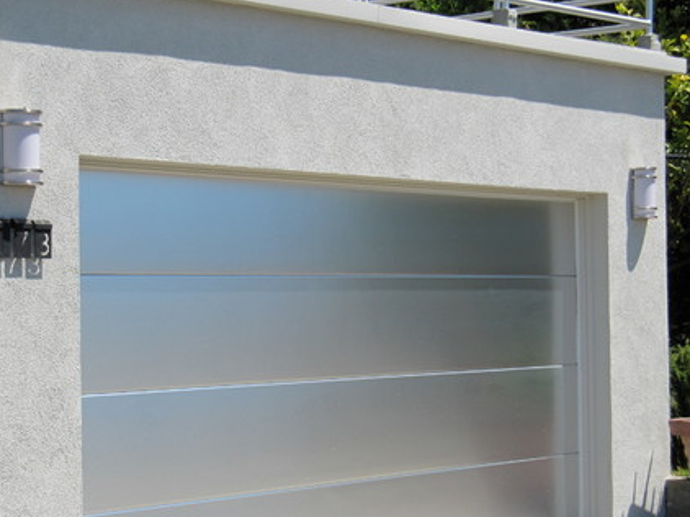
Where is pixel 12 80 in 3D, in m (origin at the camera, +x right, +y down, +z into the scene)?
(-1.61, -0.86, 7.23)

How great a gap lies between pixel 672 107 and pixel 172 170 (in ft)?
31.0

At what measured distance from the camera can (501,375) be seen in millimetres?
10236

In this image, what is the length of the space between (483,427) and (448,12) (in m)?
11.8

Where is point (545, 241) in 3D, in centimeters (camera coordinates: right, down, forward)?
(142, -12, 1064)

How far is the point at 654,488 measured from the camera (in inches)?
431

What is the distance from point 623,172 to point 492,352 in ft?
5.87

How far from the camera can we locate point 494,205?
10.2 metres

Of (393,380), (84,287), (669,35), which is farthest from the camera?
(669,35)

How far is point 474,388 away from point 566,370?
1.01 m

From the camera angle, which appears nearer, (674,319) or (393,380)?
(393,380)

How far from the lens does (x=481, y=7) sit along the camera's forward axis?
2113 cm

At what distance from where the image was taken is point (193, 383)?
8.20 meters

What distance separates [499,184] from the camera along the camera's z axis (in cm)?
996

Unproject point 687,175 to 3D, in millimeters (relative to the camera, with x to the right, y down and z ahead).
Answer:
(3350, -806, 14668)

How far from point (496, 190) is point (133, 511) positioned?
3.65 metres

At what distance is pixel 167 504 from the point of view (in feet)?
26.4

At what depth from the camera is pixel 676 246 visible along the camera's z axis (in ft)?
48.8

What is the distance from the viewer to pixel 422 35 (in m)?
9.43

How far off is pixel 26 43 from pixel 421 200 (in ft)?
10.6

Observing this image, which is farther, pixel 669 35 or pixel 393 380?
pixel 669 35

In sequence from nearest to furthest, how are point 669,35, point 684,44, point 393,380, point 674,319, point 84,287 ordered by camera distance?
point 84,287 < point 393,380 < point 674,319 < point 684,44 < point 669,35

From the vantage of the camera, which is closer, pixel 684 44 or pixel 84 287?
pixel 84 287
